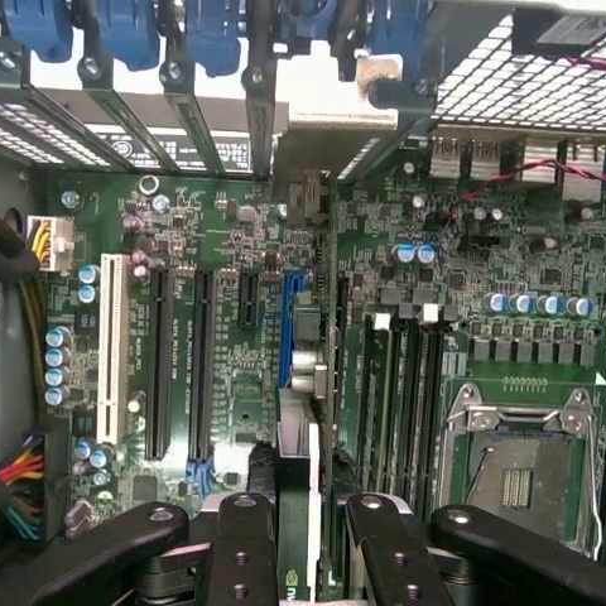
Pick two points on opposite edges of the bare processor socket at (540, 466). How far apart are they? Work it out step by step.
Actual size ≈ 7.7 cm
Edges: (440, 461), (595, 470)
Size in the image = sqrt((595 - 440)^2 + (470 - 461)^2) = 155 px
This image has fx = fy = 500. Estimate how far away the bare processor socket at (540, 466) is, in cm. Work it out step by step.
Depth = focal length * actual size / size in the image = 500 * 7.7 / 155 = 24.8 cm
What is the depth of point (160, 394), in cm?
23.5
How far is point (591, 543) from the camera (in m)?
0.245
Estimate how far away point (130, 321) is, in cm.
23.4
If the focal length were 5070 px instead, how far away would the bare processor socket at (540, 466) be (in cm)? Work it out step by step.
Depth = focal length * actual size / size in the image = 5070 * 7.7 / 155 = 251.9 cm
